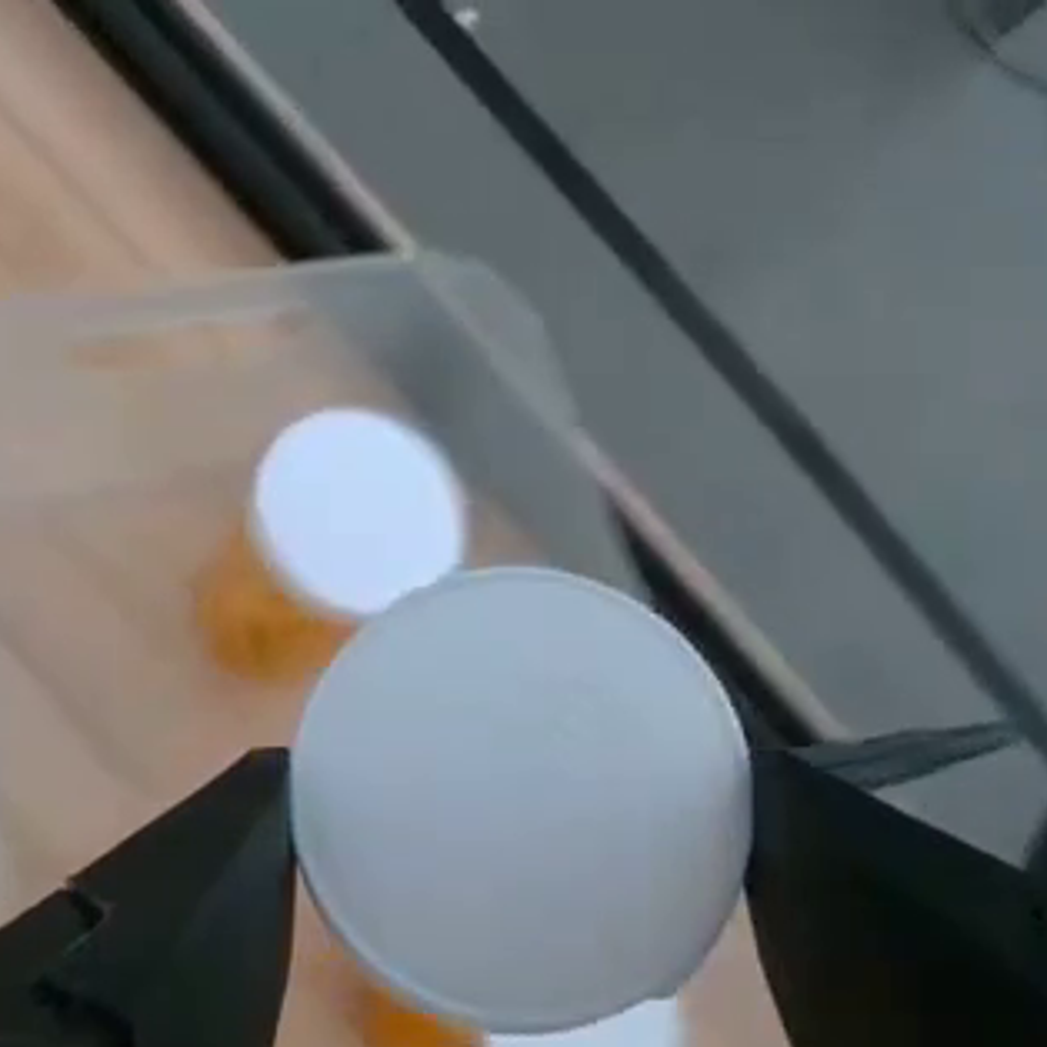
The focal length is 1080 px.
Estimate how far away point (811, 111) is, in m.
1.819
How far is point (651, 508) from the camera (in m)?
0.331
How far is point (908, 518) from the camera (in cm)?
164.4
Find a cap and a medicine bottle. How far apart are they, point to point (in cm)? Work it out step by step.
Cap: at (708, 831), depth: about 10.1 cm
Medicine bottle: at (518, 795), depth: about 10.2 cm
Offset in the image plane: about 1.8 cm
Depth offset = 10.2 - 10.1 = 0.1 cm
Straight-line distance = sqrt(offset in the image plane^2 + depth offset^2) = sqrt(1.8^2 + 0.1^2) = 1.8 cm
